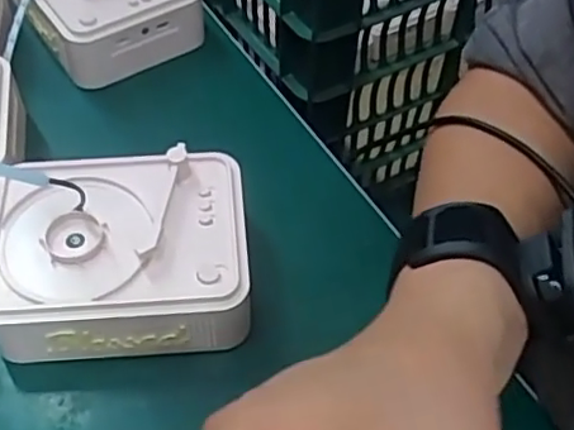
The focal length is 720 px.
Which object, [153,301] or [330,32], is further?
[330,32]

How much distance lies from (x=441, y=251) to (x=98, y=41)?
0.893 feet

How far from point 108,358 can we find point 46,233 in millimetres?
68

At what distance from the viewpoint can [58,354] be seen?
33.7 cm

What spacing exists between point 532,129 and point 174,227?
0.571ft

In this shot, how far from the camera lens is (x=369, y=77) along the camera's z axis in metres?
0.60

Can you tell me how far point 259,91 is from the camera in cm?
48.4

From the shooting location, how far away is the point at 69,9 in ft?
1.46

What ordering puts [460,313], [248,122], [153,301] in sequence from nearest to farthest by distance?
[460,313] < [153,301] < [248,122]

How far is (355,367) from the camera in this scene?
0.673 ft

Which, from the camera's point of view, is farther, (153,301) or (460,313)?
(153,301)

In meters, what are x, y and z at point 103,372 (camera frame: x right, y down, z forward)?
(-0.089, 0.077, 0.341)

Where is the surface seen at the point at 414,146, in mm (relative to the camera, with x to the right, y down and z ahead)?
(124, -67, 715)

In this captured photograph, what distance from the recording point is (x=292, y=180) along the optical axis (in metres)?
0.44

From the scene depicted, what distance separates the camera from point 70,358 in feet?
1.12

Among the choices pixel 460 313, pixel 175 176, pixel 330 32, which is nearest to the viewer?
pixel 460 313

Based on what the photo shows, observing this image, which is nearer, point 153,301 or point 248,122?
point 153,301

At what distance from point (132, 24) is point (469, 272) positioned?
28.8cm

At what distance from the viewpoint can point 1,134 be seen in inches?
15.01

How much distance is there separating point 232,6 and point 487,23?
0.32 m

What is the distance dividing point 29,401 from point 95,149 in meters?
0.18

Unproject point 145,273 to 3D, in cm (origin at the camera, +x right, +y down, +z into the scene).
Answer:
(-6.6, 2.8, 32.9)

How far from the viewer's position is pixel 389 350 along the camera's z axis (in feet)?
0.69
